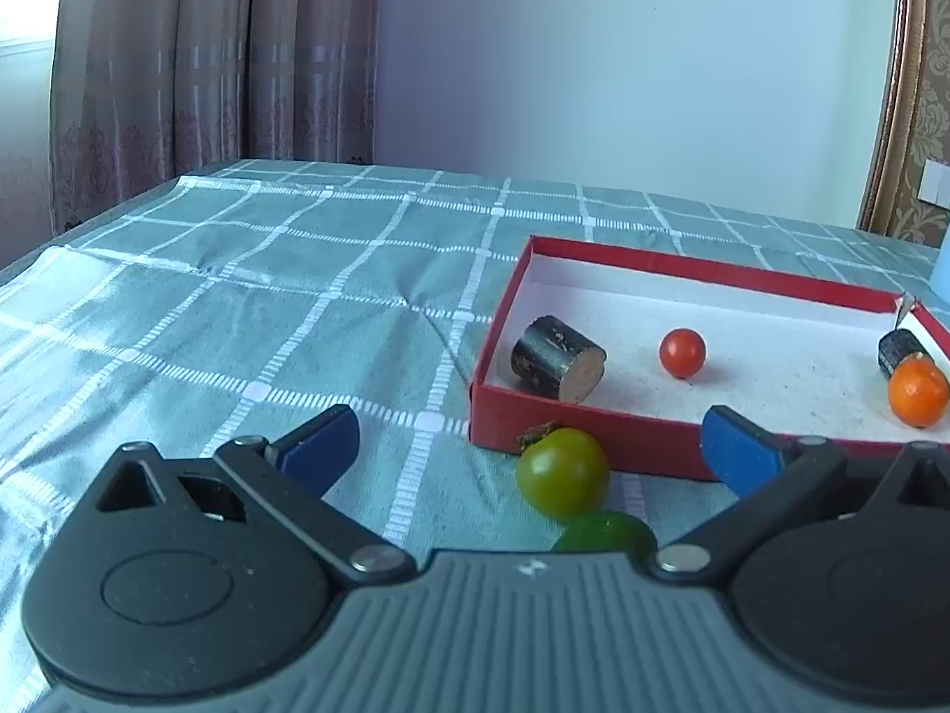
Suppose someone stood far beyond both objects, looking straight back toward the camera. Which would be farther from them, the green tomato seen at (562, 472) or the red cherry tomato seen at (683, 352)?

the green tomato

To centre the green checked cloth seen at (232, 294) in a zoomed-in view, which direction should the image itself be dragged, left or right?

right

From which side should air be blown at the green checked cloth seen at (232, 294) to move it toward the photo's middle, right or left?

left

